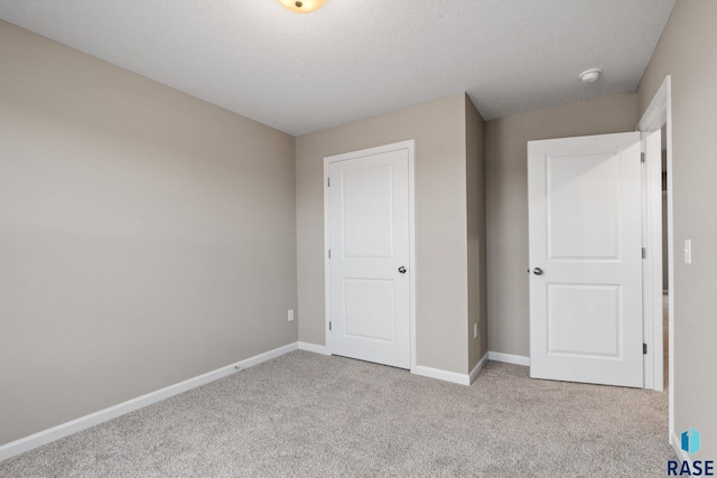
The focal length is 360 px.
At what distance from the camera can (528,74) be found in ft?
8.59

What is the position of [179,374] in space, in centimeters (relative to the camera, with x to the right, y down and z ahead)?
(-139, 106, 279)

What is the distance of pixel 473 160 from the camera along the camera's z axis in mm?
3146

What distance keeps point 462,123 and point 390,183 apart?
802 mm

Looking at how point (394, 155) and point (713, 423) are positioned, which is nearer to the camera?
point (713, 423)

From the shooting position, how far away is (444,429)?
2180mm

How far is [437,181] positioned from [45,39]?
278cm

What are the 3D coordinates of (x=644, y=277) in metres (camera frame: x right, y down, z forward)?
(2.19, 0.29, 2.74)

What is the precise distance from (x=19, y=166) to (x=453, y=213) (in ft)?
9.39

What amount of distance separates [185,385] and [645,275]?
3655mm

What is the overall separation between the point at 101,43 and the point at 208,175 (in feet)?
3.68

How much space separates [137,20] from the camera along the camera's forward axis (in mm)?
1978

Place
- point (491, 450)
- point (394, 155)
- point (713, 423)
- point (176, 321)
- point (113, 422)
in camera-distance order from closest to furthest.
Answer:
point (713, 423) < point (491, 450) < point (113, 422) < point (176, 321) < point (394, 155)

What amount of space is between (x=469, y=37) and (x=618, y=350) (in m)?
2.58

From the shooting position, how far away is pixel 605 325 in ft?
9.32

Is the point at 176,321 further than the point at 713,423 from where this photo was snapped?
Yes

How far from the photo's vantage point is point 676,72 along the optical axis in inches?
73.9

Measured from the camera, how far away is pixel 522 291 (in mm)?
3398

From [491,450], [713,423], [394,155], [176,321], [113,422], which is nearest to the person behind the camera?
[713,423]

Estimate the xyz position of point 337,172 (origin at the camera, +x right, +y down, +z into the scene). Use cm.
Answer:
(-21, -68, 367)

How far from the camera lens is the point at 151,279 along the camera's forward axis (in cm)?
262

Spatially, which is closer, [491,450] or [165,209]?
[491,450]

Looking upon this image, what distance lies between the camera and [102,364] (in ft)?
7.66
